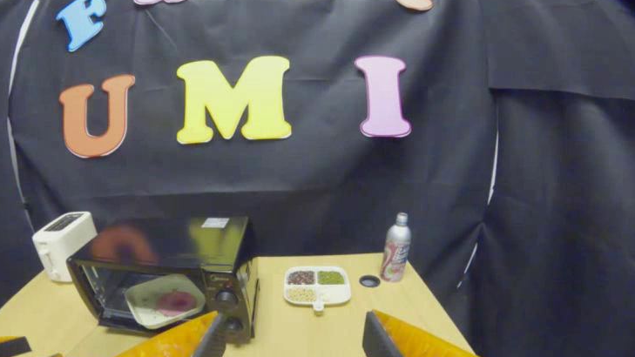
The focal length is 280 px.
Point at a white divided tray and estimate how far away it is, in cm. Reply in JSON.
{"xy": [328, 293], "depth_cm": 61.8}
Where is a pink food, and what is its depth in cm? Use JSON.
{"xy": [173, 302], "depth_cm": 48.6}
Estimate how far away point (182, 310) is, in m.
0.47
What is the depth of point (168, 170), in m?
0.76
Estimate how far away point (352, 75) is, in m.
0.71
